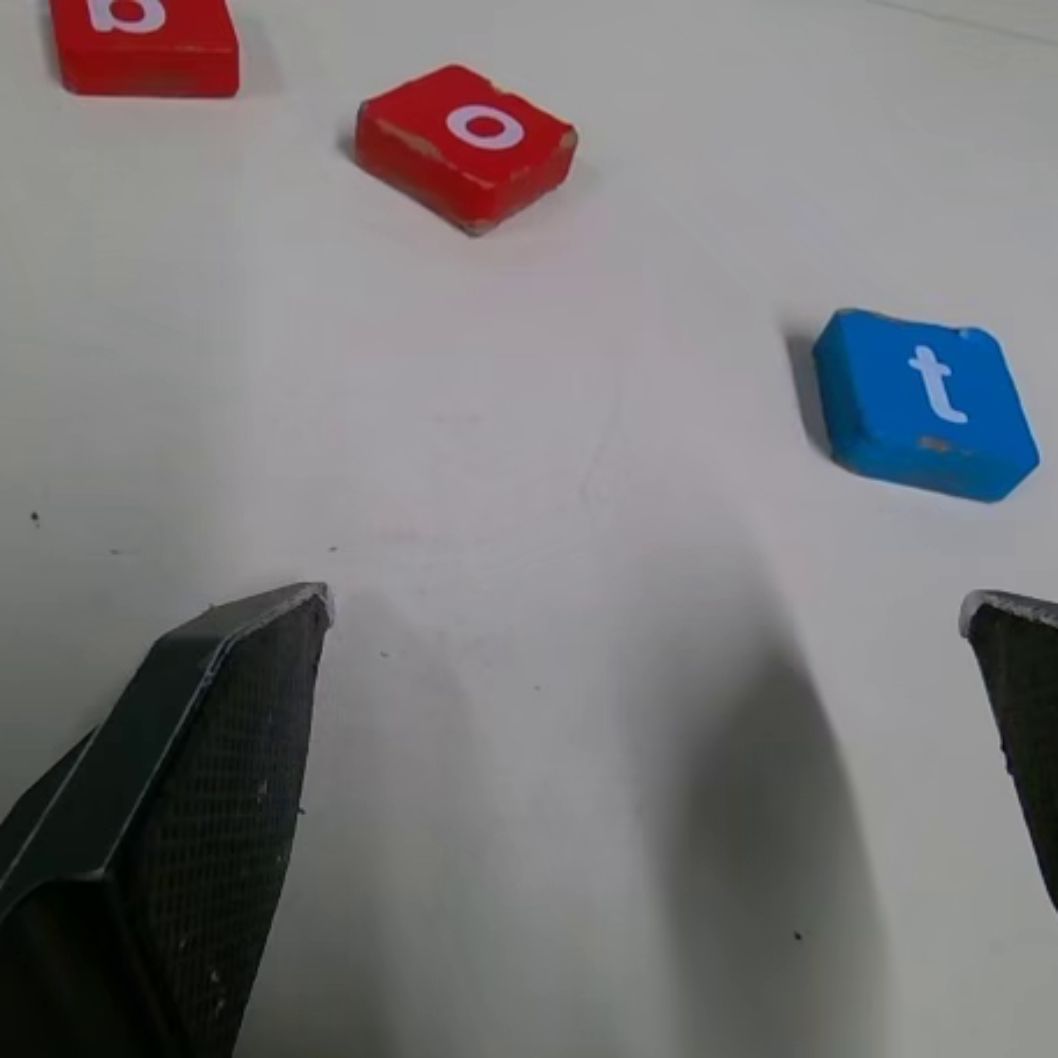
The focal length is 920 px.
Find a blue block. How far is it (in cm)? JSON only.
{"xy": [919, 400], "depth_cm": 14.7}
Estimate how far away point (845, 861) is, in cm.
11.2
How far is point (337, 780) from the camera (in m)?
0.11
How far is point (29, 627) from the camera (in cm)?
11.2
